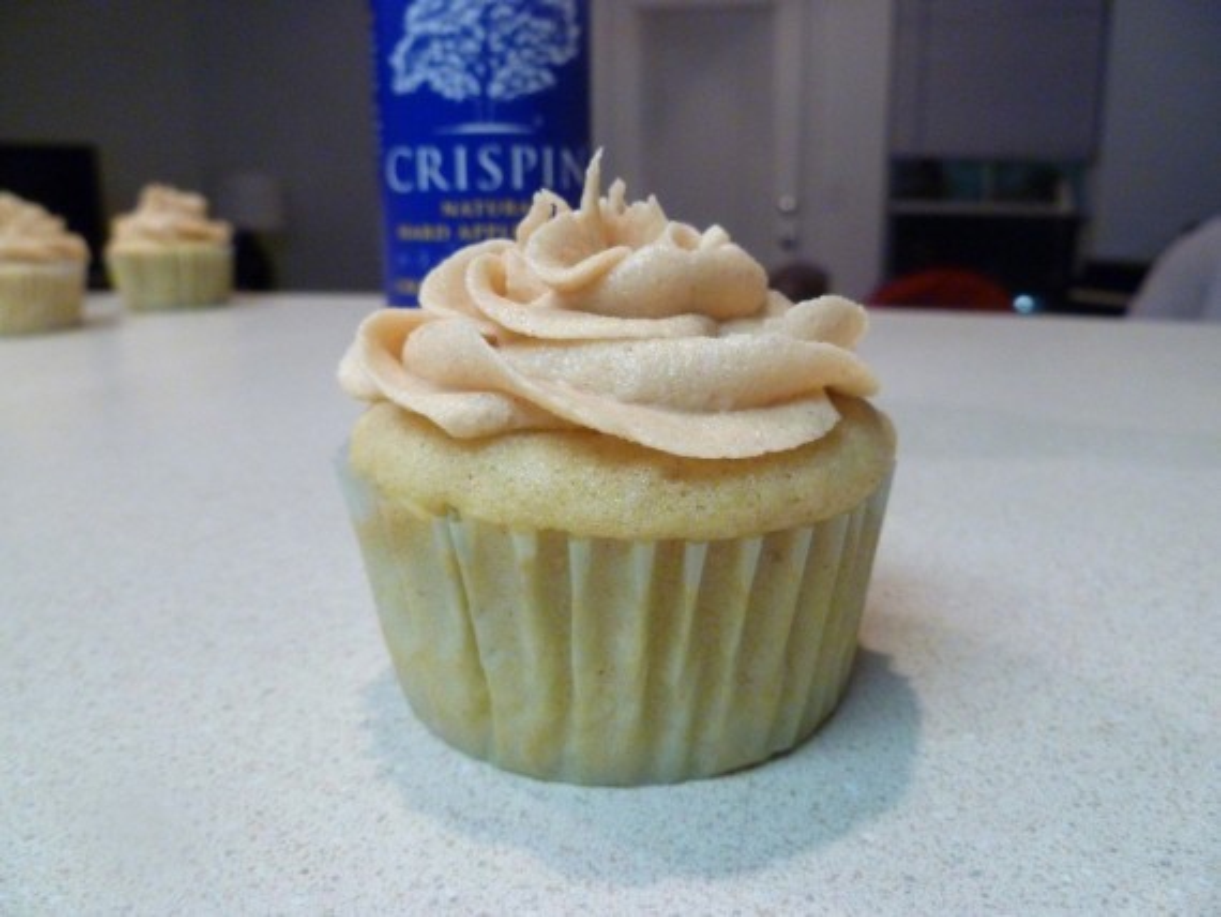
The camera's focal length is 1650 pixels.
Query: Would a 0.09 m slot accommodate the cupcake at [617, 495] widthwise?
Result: yes
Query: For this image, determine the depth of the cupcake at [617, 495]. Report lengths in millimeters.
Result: 214 mm
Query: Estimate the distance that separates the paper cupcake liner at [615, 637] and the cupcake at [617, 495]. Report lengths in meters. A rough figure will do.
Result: 0.02 m
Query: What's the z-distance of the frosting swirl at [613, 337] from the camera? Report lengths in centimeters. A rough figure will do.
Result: 22 cm
